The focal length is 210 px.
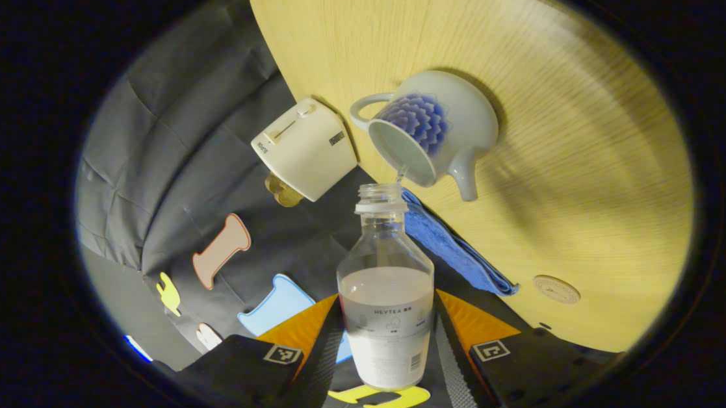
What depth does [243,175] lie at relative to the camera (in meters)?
0.65

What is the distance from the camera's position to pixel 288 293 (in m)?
0.55

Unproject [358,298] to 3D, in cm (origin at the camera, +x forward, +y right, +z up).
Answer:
(10.1, -0.3, -5.8)

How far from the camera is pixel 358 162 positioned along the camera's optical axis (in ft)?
1.91

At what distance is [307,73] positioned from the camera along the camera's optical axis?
28.5cm

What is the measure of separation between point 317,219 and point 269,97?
0.45m

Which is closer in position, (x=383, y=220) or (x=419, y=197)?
(x=383, y=220)

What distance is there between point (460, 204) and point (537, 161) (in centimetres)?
18.4

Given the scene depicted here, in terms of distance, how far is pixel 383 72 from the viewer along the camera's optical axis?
0.17 m

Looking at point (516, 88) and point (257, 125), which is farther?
point (257, 125)

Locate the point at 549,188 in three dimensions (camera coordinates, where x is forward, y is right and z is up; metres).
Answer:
(0.119, 0.152, 0.016)

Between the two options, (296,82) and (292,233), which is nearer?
(296,82)

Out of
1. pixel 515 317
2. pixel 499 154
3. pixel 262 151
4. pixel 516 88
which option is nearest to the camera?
pixel 516 88

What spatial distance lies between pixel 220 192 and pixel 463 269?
2.753 ft

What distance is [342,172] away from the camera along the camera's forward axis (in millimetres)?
483

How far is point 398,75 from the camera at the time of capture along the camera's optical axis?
158mm

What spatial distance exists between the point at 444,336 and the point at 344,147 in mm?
415

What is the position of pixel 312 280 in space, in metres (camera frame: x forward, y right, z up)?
(0.554, -0.151, -0.250)

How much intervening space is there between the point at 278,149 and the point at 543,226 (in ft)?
1.36

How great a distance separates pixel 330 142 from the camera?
1.279 ft

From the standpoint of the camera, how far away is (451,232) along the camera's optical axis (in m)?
0.41

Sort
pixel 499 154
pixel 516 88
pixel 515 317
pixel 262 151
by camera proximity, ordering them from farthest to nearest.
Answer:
pixel 515 317, pixel 262 151, pixel 499 154, pixel 516 88

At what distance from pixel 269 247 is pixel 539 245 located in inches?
25.84
